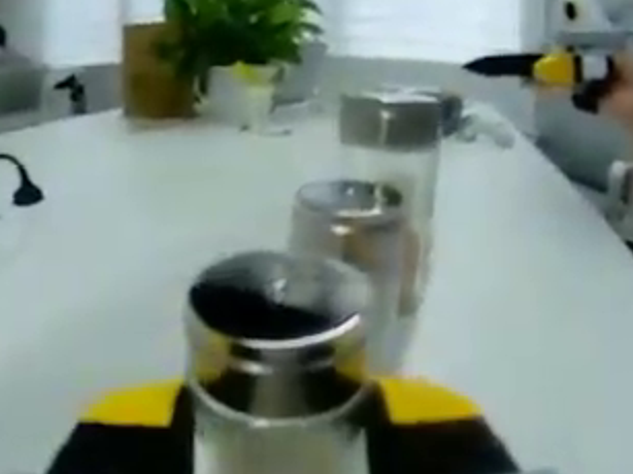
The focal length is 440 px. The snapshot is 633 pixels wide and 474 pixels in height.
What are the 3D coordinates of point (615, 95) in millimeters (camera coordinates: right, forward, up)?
(327, 365, 140)

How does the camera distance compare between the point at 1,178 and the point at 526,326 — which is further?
the point at 1,178

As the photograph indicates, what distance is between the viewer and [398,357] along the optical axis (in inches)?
8.34

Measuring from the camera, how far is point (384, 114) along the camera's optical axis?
0.676 ft

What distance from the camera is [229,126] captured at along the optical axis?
2.949 ft

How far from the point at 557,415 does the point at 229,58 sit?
0.938 metres

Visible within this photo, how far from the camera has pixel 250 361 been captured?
0.285 ft

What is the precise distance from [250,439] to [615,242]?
39.6cm

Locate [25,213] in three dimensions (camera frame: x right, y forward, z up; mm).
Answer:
(-297, 370, 18)

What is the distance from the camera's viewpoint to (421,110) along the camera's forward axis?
20.8 cm

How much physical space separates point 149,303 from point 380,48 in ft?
7.892

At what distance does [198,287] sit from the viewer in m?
0.103

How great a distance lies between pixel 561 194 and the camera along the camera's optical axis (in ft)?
1.618

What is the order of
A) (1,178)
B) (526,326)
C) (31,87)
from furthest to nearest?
(31,87)
(1,178)
(526,326)

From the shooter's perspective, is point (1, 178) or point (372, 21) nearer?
point (1, 178)

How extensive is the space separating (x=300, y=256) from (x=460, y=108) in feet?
2.667

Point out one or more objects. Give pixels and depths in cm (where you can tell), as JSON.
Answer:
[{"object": "clear seasoning bottle", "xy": [275, 332]}, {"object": "small stand", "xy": [19, 190], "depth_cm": 38.7}]

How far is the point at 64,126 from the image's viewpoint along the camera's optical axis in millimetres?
943
